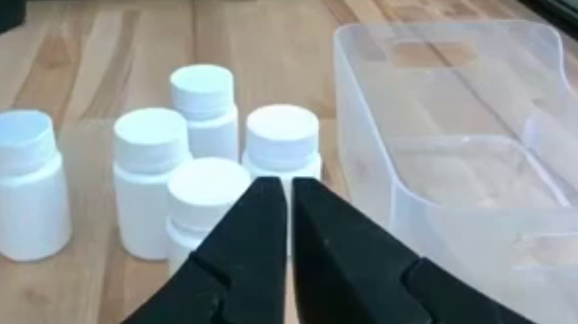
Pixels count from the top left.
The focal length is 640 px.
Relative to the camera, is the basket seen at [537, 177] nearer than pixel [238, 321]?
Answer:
no
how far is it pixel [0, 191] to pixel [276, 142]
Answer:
The distance separating pixel [0, 191] and pixel [276, 142] is roughly 13.6 centimetres.
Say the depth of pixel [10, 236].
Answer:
The distance between the lens and pixel [10, 236] is 32.0 centimetres.
